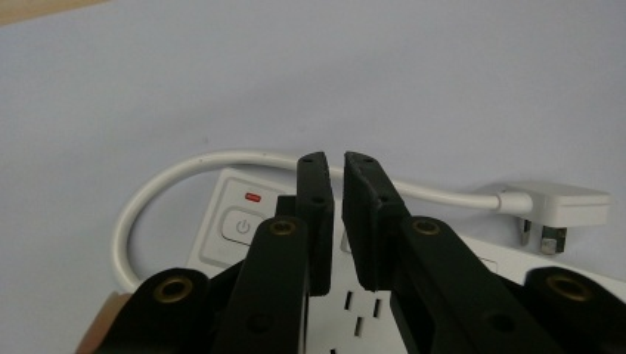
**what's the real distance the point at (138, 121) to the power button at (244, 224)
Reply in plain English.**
approx 92 millimeters

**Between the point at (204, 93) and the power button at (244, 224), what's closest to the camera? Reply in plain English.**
The power button at (244, 224) is nearer.

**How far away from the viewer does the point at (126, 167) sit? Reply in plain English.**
About 167 millimeters.

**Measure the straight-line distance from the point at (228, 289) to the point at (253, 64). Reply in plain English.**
Looks like 158 millimeters.

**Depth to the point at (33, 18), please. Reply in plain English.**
It's roughly 194 millimeters from the lens.

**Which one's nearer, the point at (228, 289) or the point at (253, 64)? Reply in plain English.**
The closer one is the point at (228, 289).

